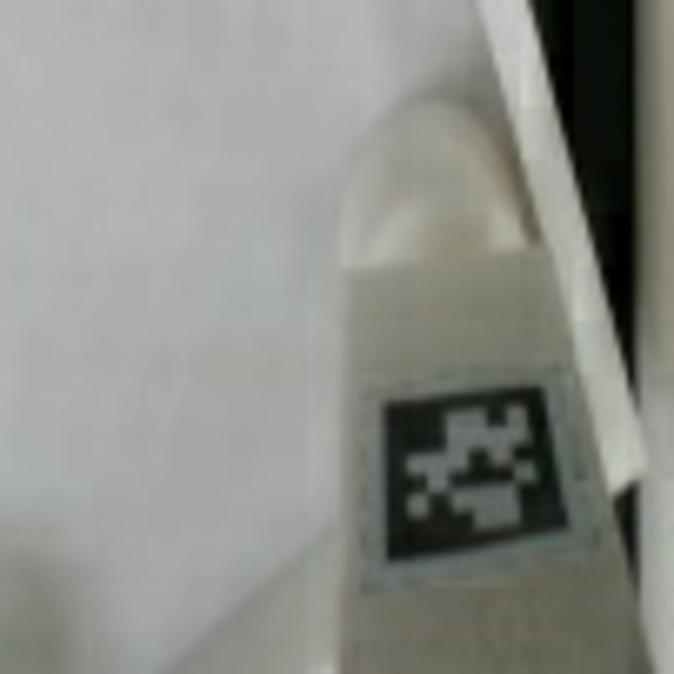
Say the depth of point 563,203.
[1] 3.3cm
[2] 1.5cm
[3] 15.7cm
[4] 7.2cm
[3]
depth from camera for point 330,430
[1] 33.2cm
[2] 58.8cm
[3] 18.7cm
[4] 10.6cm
[3]
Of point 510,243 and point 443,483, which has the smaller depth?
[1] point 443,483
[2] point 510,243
[1]
